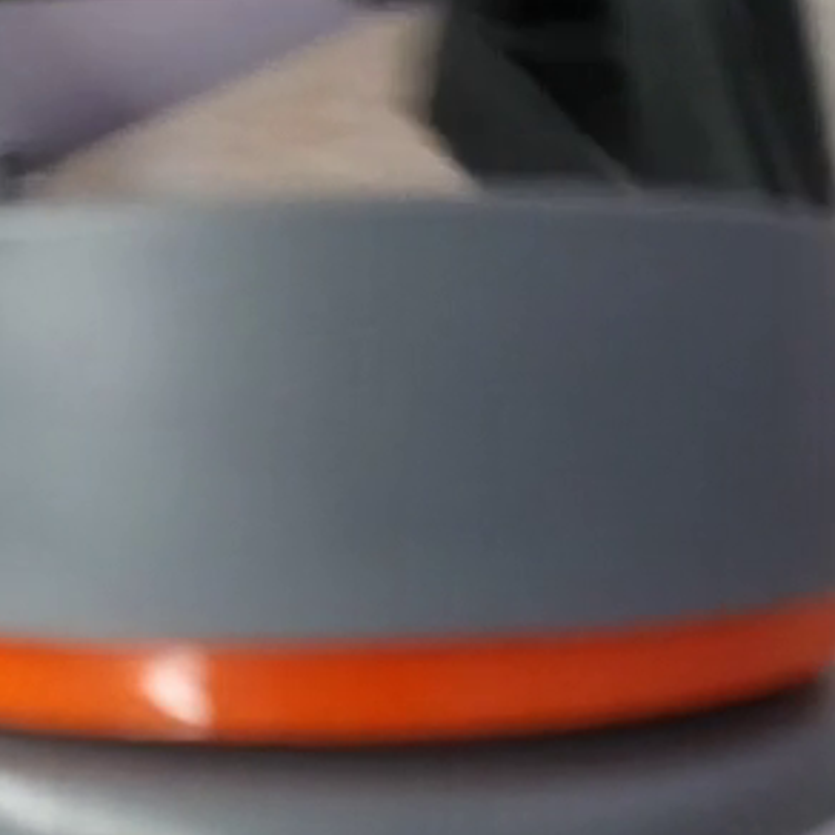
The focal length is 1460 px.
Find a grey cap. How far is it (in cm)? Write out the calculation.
Pixel: (318, 421)
Endpoints: (338, 202), (349, 639)
Span in pixels = √((349 − 338)² + (639 − 202)²) = 437 px
True span ≈ 1.4 cm
Distance = focal length × true span / span in pixels = 1460 × 1.4 / 437 = 4.7 cm
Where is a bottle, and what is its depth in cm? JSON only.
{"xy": [350, 753], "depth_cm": 5.0}
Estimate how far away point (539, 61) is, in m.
0.128
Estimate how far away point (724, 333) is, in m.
0.051
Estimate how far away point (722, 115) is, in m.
0.085
